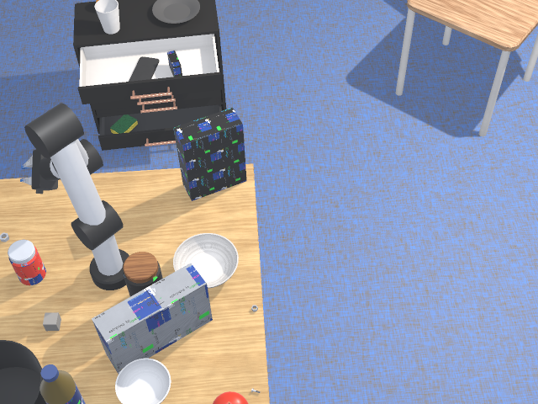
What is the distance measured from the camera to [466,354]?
2459 millimetres

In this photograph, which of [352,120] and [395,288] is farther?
[352,120]

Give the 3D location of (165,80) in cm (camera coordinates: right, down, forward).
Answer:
(-35.0, -41.0, 262.1)

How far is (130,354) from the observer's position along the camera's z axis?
160.9 centimetres

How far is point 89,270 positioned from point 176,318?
27.5 cm

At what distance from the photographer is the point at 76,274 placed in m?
1.797

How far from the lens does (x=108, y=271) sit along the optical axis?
174.0 cm

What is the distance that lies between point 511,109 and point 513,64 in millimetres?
270

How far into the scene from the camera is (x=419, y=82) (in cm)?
321.5

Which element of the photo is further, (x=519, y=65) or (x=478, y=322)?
(x=519, y=65)

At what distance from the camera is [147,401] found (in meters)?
1.601

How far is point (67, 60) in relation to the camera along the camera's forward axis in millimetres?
3340

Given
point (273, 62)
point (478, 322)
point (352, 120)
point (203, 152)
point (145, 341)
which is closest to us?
point (145, 341)

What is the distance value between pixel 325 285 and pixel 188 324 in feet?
3.362

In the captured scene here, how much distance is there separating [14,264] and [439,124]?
1.884m

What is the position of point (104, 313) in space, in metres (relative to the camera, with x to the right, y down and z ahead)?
(-0.329, 0.223, 1.558)

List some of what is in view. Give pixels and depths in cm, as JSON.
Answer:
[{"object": "bowl", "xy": [143, 382], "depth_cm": 162.6}]

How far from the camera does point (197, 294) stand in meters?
1.604
